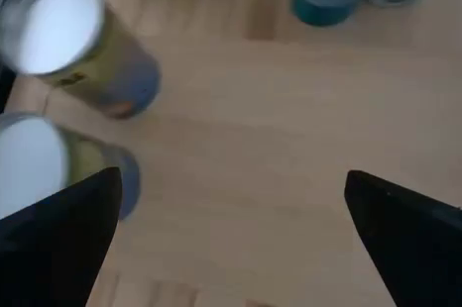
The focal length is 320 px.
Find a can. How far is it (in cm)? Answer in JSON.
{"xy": [65, 44], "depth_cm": 18.0}
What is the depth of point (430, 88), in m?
0.23
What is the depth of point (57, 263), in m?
0.07
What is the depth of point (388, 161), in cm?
22.6
